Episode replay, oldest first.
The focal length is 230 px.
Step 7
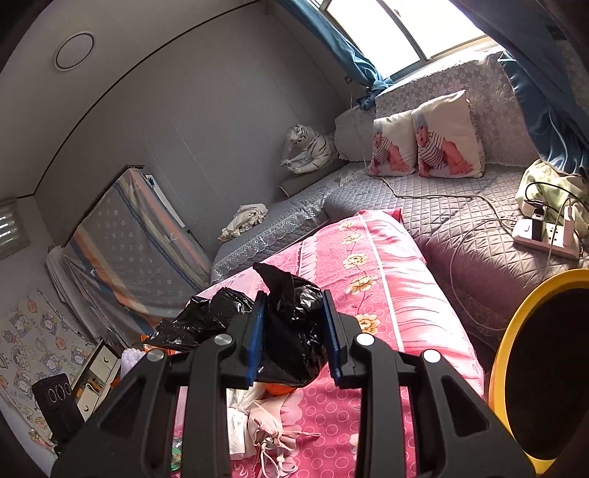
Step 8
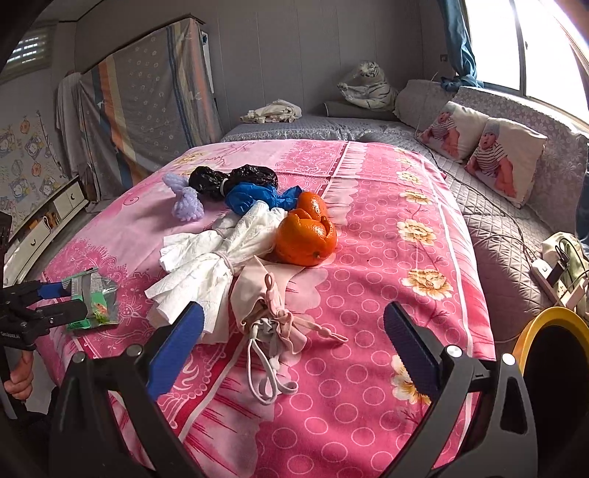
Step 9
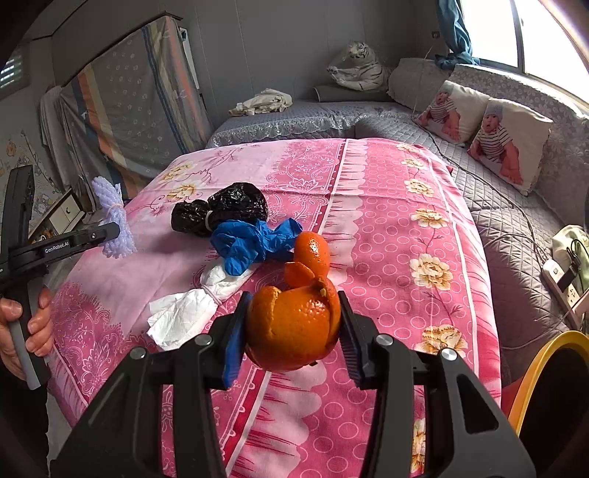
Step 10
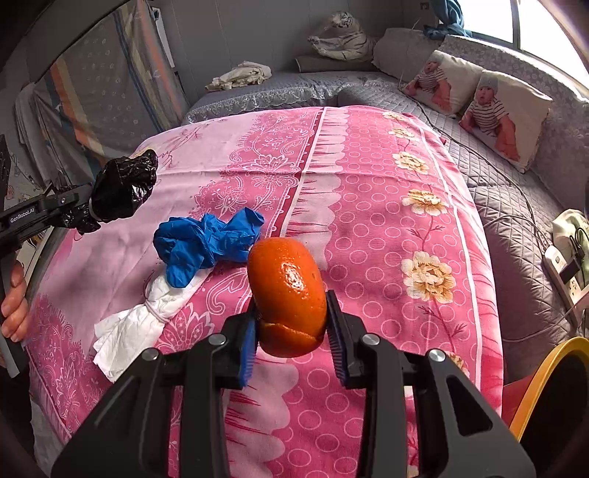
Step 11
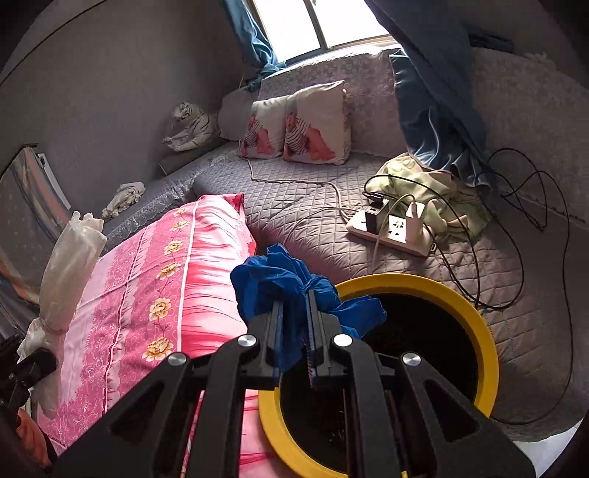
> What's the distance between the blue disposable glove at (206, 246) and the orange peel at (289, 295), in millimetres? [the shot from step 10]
109 millimetres.
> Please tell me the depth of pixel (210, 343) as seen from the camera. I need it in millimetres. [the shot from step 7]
71 millimetres.
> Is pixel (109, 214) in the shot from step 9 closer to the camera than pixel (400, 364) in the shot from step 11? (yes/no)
No.
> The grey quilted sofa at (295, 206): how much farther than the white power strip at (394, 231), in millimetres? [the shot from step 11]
248 millimetres.
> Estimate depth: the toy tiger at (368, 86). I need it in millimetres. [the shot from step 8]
1717 millimetres.
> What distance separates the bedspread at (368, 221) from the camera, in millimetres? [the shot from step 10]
206 millimetres.
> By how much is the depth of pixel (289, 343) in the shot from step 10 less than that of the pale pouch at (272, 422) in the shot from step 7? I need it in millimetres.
113 millimetres.
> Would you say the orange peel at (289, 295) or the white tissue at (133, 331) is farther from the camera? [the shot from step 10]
The white tissue.
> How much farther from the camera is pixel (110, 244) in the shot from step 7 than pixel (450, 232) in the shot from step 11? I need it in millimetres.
1339 millimetres.
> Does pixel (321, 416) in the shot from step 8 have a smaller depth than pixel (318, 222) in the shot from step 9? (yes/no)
Yes.
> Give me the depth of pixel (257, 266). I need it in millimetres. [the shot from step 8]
193 millimetres.
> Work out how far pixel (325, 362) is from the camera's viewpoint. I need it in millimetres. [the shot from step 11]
70 millimetres.
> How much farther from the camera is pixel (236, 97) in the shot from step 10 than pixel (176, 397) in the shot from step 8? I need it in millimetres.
1009 millimetres.
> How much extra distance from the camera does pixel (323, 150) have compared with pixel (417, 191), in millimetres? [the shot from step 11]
435 millimetres.
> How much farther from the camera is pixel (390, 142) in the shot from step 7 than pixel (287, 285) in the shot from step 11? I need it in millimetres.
1011 millimetres.
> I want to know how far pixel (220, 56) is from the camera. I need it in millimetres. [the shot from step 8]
1668 millimetres.
